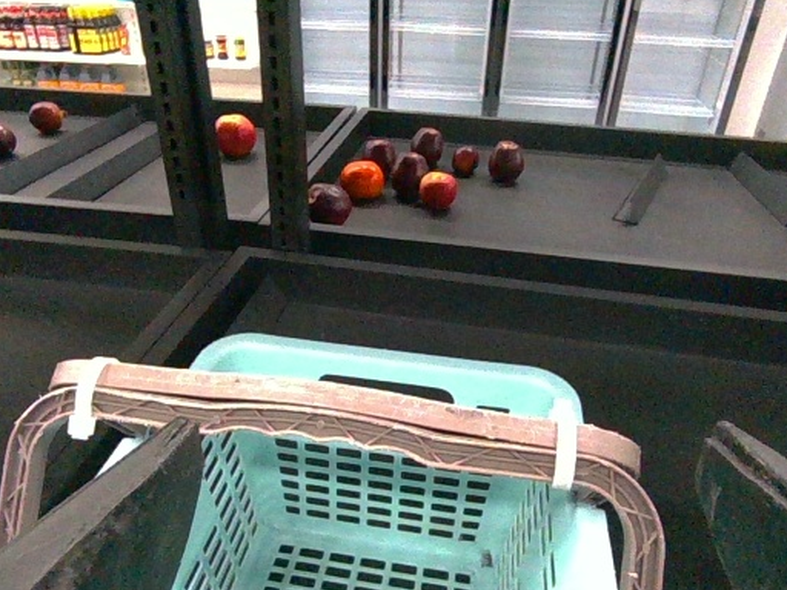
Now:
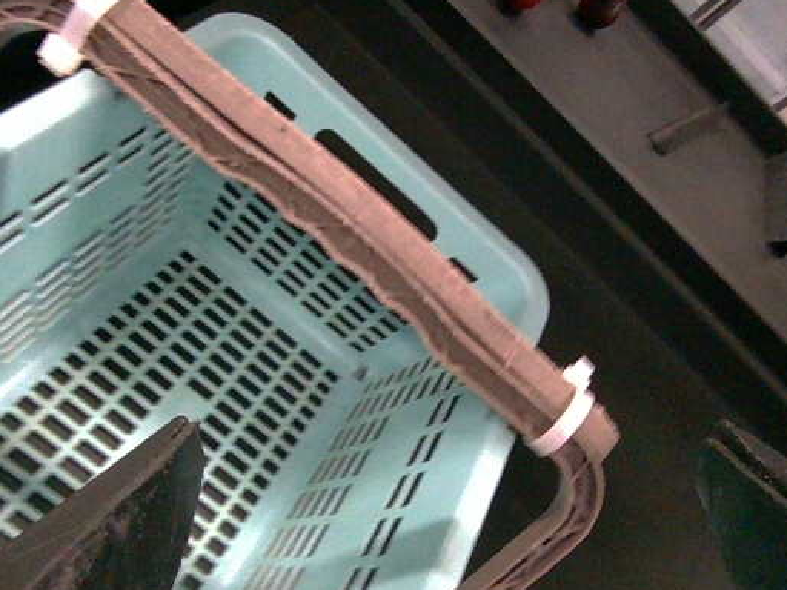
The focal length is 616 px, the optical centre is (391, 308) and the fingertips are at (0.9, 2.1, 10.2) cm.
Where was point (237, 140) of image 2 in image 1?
[211, 406]
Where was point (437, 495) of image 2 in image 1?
out of view
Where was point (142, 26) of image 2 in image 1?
[122, 377]
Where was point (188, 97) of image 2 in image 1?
[167, 399]
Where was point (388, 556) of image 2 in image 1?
out of view
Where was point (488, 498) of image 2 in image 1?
[608, 575]
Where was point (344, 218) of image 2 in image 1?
[306, 409]
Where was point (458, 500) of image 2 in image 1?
out of view
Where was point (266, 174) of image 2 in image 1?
[240, 415]
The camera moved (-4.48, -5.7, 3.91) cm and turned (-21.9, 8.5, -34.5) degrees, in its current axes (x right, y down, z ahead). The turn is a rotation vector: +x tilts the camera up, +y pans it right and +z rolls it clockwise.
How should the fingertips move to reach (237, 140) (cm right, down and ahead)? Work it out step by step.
Same point in image 1: (211, 406)
Lens distortion: small
With the camera's turn undone = (211, 406) rotated by (21.9, -8.5, 34.5) degrees = (147, 16)
Disparity in y = 16 - 140 = -124 px
Pixels from centre = 16 - 308 = -292 px
Depth = (focal length · move down - pixels from centre · move ahead) / disparity = (616 · (-5.7) - (-292) · 3.91) / (-124) = (-3511.2 - (-1141.72)) / (-124) = -2369.48 / (-124) = 19.1 cm
Right of the camera = (x - centre x) · depth / focal length = (237 - 391) · 19.1 / 616 = -4.8 cm
Down from the camera = (y - centre y) · depth / focal length = (140 - 308) · 19.1 / 616 = -5.2 cm
From the fingertips = (right, down, depth) - fingertips = (-4.8, -5.2, 19.1) - (0.9, 2.1, 10.2) = (-5.7, -7.3, 8.9) cm
Between the fingers? no
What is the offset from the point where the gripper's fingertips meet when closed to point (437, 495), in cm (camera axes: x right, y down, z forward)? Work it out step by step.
Same point in image 1: out of view, so can't triangulate
Estimated depth ≈ 32.6 cm
Right of the camera = (x - centre x) · depth / focal length = (437 - 391) · 32.6 / 616 = 2.4 cm
Down from the camera = (y - centre y) · depth / focal length = (495 - 308) · 32.6 / 616 = 9.9 cm
From the fingertips = (right, down, depth) - fingertips = (2.4, 9.9, 32.6) - (0.9, 2.1, 10.2) = (1.5, 7.8, 22.4) cm
Between the fingers? no
